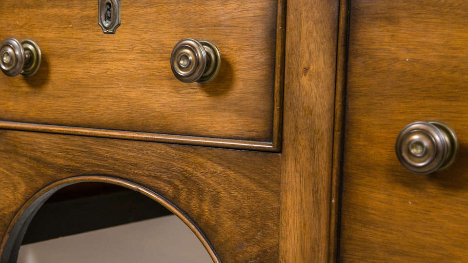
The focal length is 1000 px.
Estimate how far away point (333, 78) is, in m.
0.89
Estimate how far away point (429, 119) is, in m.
0.85
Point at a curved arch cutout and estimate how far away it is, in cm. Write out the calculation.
Position in the image: (50, 190)
Edge pixels: (15, 214), (213, 248)
Span in pixels = √((213 - 15)² + (248 - 214)²) = 201 px
Actual span ≈ 21.7 cm
Distance from the camera = focal length × actual span / span in pixels = 1000 × 21.7 / 201 = 108.0 cm
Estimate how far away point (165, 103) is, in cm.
96.9
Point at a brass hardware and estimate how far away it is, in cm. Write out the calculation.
Position in the image: (426, 146)
Edge pixels: (395, 150), (457, 143)
Span in pixels = √((457 - 395)² + (150 - 143)²) = 62 px
Actual span ≈ 5.3 cm
Distance from the camera = focal length × actual span / span in pixels = 1000 × 5.3 / 62 = 85.5 cm
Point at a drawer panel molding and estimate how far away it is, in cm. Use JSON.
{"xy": [136, 59], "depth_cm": 98.2}
